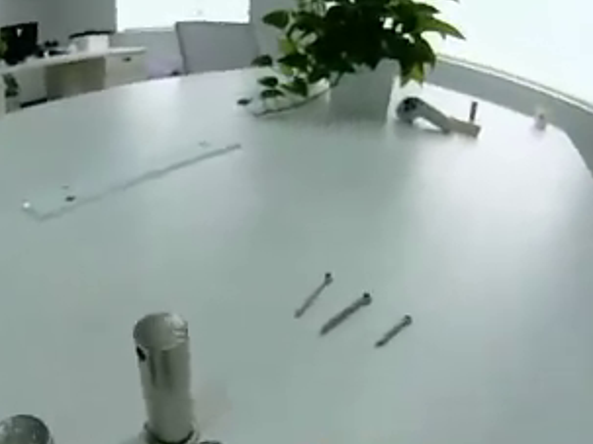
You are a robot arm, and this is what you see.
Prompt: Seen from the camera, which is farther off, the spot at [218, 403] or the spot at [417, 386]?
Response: spot at [417, 386]

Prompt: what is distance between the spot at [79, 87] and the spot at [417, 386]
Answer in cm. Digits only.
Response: 357.4

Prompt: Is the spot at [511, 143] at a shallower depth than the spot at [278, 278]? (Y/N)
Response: N

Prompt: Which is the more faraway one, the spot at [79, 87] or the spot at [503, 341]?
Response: spot at [79, 87]

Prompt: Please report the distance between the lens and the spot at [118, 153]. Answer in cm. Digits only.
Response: 49.7

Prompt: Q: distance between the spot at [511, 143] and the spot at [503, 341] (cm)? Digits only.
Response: 82.7

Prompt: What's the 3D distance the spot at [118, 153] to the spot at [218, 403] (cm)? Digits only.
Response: 40.8

